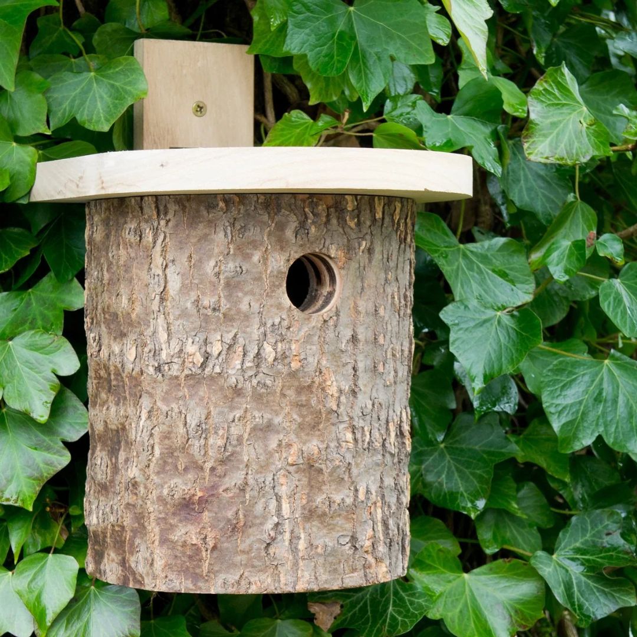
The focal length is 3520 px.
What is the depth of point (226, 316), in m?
1.778
